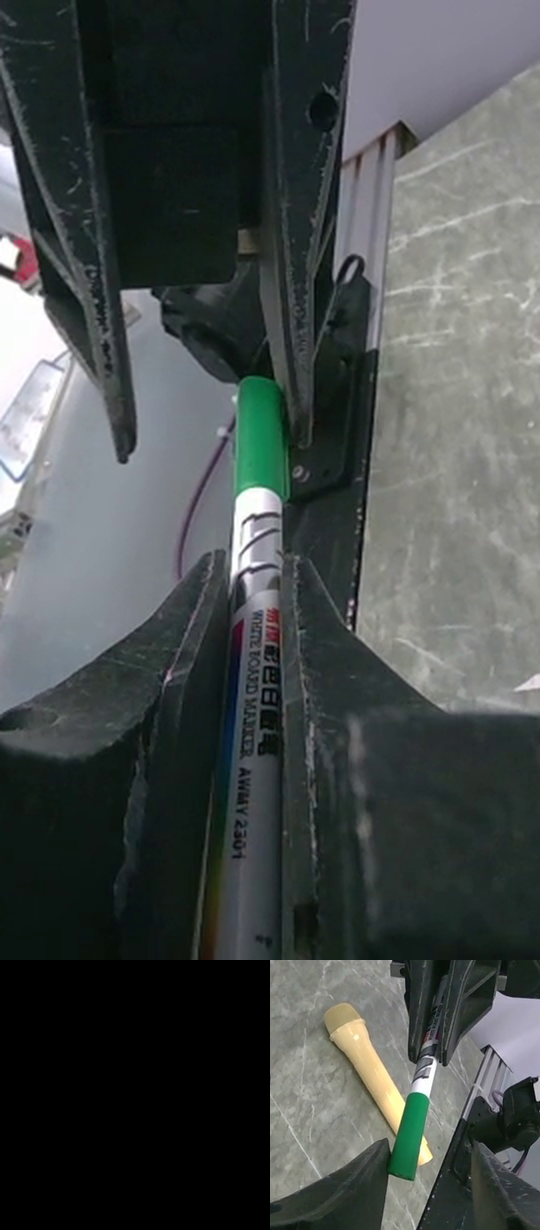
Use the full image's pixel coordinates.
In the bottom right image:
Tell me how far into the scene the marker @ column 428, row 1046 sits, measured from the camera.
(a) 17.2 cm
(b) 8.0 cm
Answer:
a
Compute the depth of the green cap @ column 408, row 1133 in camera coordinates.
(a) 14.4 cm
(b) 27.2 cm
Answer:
a
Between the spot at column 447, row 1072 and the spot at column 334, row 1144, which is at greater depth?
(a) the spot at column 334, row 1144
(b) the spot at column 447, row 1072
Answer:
b
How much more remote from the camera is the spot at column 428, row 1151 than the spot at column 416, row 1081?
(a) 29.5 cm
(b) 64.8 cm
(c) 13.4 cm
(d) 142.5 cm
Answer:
a
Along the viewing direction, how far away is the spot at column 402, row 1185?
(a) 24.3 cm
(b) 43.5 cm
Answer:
b
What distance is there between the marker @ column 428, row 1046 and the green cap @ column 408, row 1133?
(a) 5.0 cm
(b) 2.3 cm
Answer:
a
